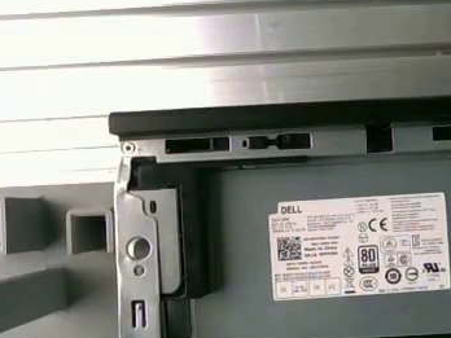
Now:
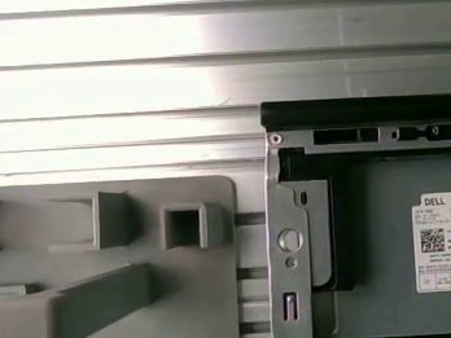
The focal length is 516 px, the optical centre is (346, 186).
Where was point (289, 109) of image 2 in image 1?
[142, 118]
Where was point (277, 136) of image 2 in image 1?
[130, 145]
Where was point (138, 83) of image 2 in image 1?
[56, 88]
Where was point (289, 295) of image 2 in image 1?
[138, 303]
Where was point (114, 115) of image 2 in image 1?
[33, 120]
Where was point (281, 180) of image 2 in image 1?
[131, 189]
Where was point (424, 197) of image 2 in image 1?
[281, 205]
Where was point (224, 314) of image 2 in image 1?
hidden
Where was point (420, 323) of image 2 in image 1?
[277, 330]
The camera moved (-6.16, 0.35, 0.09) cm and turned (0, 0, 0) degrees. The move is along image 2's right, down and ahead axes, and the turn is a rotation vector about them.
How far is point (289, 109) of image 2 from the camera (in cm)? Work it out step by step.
Match in image 1: (142, 118)
Lens distortion: small
Without the rotation = (142, 118) rotated by (0, 0, 0) degrees = (142, 118)
Disparity in x = 142 - 289 = -147 px
Pixels from centre = 142 - 346 = -204 px
Depth = (focal length × move right - pixels from centre × move ahead) / disparity = (516 × (-6.16) - (-204) × 0.09) / (-147) = (-3178.56 - (-18.36)) / (-147) = -3160.2 / (-147) = 21.5 cm
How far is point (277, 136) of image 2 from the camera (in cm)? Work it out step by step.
Match in image 1: (130, 145)
Lens distortion: small
Without the rotation = (130, 145) rotated by (0, 0, 0) degrees = (130, 145)
Disparity in x = 130 - 277 = -147 px
Pixels from centre = 130 - 346 = -216 px
Depth = (focal length × move right - pixels from centre × move ahead) / disparity = (516 × (-6.16) - (-216) × 0.09) / (-147) = (-3178.56 - (-19.44)) / (-147) = -3159.12 / (-147) = 21.5 cm
